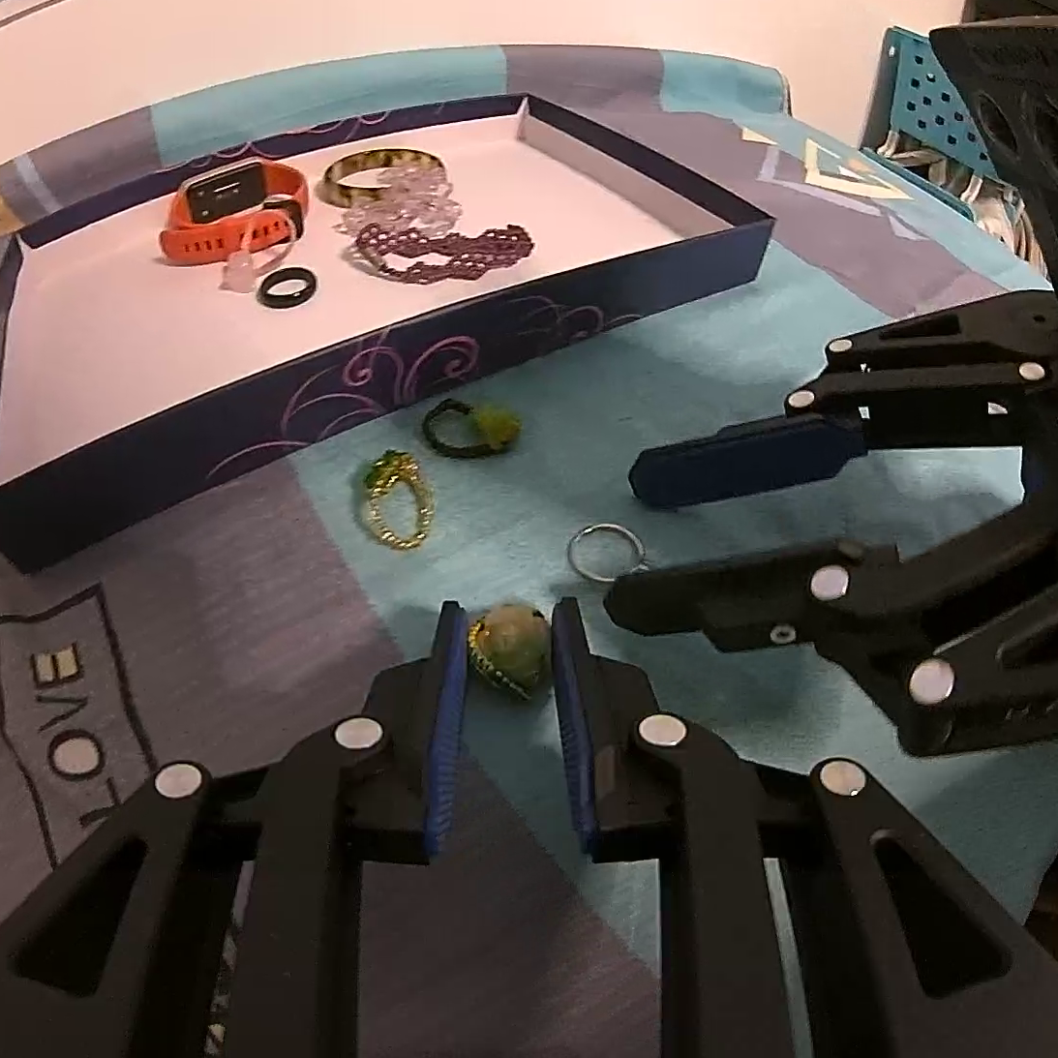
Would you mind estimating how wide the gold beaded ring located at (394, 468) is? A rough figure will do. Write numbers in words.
Two centimetres

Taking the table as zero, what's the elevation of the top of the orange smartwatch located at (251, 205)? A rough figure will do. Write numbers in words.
Two centimetres

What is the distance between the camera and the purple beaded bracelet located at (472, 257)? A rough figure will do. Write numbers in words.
Twenty-two centimetres

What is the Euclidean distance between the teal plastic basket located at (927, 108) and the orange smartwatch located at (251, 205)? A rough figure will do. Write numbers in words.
Ninety centimetres

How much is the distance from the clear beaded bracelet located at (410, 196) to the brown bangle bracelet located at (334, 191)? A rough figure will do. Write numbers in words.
Four centimetres

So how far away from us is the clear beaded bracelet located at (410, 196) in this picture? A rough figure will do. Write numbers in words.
Twenty-four centimetres

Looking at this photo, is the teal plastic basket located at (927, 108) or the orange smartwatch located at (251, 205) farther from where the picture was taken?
The teal plastic basket

